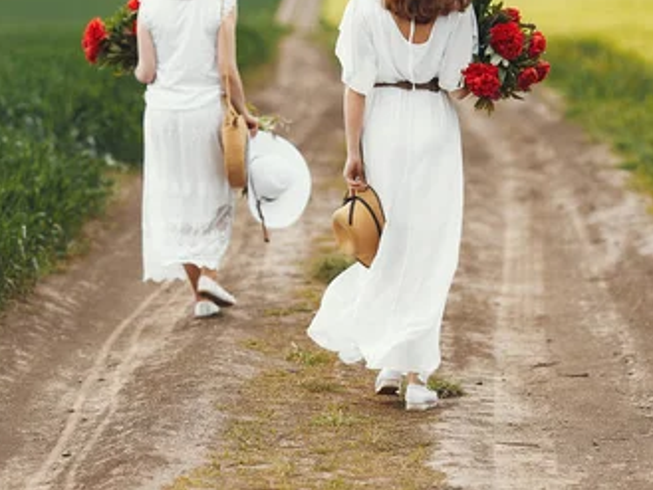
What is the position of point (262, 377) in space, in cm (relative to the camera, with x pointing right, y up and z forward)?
(-35, -72, 846)

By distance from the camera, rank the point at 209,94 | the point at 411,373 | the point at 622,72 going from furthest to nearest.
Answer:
1. the point at 622,72
2. the point at 209,94
3. the point at 411,373

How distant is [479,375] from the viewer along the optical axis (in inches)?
341

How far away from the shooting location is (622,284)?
36.1 feet

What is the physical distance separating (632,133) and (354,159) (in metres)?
10.6

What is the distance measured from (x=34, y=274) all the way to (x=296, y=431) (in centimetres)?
384

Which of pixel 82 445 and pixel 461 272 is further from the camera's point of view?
pixel 461 272

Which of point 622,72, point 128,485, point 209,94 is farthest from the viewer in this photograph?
point 622,72

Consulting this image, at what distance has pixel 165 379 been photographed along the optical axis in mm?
8387

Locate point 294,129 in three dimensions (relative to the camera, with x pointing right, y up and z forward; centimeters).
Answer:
(-40, 146, 1955)

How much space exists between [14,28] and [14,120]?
22.5 m

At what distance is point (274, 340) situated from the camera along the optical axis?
9326 mm

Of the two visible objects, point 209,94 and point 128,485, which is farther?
point 209,94

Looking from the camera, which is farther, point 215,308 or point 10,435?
point 215,308

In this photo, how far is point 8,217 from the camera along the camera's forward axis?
11001mm

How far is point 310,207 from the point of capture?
45.5 ft

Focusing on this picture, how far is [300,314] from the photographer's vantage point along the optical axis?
395 inches

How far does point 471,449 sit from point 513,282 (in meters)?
4.21

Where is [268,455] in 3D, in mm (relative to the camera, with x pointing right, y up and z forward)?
(-263, -957, 7081)

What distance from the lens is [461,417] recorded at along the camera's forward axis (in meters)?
7.75

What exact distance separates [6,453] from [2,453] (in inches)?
0.7

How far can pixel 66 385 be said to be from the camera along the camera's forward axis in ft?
28.2

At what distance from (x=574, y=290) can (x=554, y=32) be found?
19826 mm
